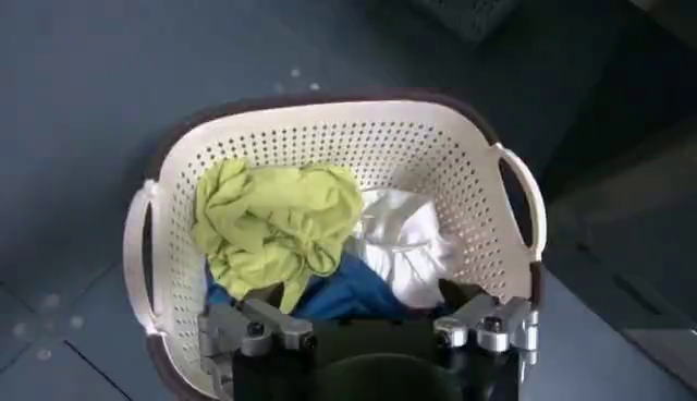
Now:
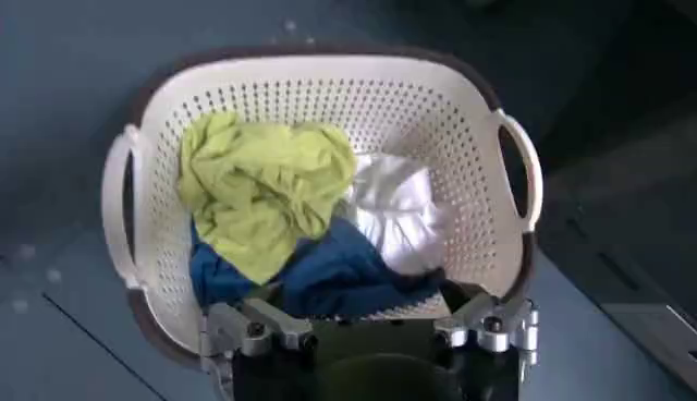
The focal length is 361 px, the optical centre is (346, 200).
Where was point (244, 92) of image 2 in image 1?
[253, 140]
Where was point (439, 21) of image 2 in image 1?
[436, 58]
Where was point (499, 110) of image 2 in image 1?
[497, 144]
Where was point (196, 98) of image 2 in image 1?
[209, 149]
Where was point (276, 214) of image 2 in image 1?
[287, 254]
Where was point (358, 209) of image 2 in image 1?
[367, 245]
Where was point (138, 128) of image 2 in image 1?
[157, 181]
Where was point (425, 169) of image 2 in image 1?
[430, 202]
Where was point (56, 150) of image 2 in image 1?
[80, 202]
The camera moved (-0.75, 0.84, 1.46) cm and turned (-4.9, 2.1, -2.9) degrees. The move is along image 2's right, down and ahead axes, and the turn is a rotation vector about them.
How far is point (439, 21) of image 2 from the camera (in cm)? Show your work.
Same point in image 1: (436, 58)
Lens distortion: small
Without the rotation = (436, 58) rotated by (4.9, -2.1, 2.9) degrees = (433, 27)
Parallax in x = 433 - 439 = -6 px, too small to triangulate
Depth ≈ 73.1 cm
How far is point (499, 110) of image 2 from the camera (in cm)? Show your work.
Same point in image 1: (497, 144)
Lens distortion: small
Without the rotation = (497, 144) rotated by (4.9, -2.1, 2.9) degrees = (487, 120)
Parallax in x = 487 - 499 = -12 px
Pixels from centre = 487 - 346 = 141 px
Depth = (focal length · move right - pixels from centre · move ahead) / parallax = (361 · (-0.75) - 141 · 1.46) / (-12) = (-270.75 - 205.86) / (-12) = -476.61 / (-12) = 39.7 cm
